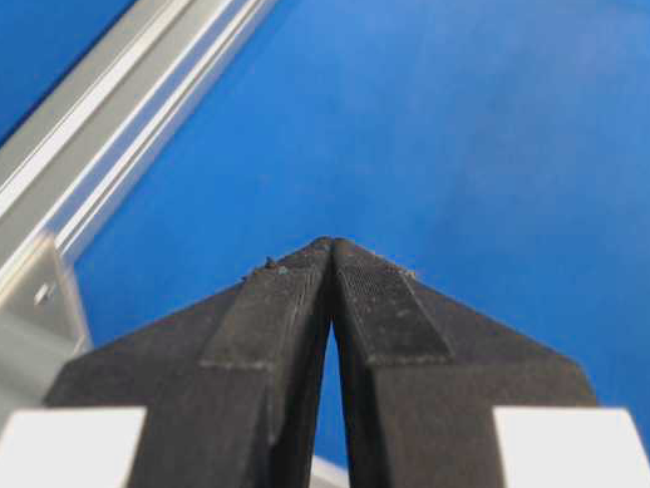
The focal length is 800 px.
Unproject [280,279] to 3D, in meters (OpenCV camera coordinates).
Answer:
(-0.007, 0.005, 0.118)

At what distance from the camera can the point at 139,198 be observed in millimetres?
273

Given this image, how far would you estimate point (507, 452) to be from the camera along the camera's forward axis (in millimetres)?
66

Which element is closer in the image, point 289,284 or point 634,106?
point 289,284

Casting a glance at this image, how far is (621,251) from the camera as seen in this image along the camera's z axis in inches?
10.50

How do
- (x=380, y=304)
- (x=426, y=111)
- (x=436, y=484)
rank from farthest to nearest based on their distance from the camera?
(x=426, y=111) > (x=380, y=304) > (x=436, y=484)

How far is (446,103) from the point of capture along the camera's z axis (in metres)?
0.300

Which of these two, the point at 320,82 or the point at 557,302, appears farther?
the point at 320,82

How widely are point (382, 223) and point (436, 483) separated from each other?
208 mm

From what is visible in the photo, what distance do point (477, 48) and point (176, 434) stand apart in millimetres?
276

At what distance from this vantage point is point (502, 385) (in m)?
0.073

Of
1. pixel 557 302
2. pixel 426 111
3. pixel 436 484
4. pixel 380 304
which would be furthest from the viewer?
pixel 426 111

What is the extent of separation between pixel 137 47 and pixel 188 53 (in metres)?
0.019

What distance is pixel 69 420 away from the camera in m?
0.069

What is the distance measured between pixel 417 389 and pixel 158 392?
2.4 cm

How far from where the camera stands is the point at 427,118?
295mm

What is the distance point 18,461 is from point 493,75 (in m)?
0.272

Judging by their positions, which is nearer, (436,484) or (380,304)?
(436,484)

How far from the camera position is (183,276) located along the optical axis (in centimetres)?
25.5

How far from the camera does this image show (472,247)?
0.870 feet

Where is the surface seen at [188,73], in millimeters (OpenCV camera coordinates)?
(-51, -64, 298)

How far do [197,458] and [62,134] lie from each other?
22.6 cm

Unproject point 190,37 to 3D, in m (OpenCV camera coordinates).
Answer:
(-0.051, -0.078, 0.298)
